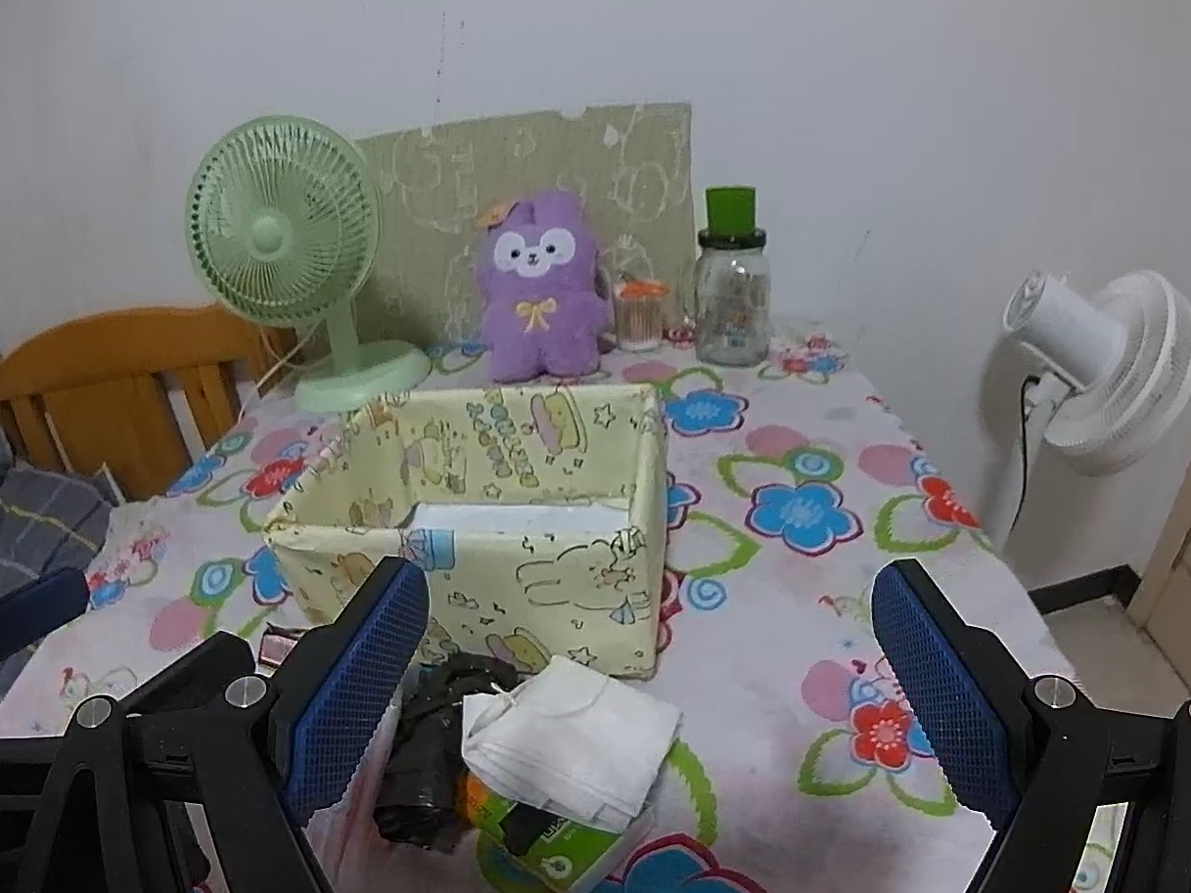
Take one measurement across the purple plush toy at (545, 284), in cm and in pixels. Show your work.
Real span ~ 12.7 cm
Edges: (481, 290), (595, 281)
Span in pixels = sqrt((595 - 481)**2 + (290 - 281)**2) = 114 px
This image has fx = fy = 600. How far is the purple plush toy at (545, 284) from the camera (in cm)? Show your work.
Depth = focal length * real span / span in pixels = 600 * 12.7 / 114 = 66.8 cm
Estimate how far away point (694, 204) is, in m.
0.704
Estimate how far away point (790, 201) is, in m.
0.705
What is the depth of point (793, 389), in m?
0.581
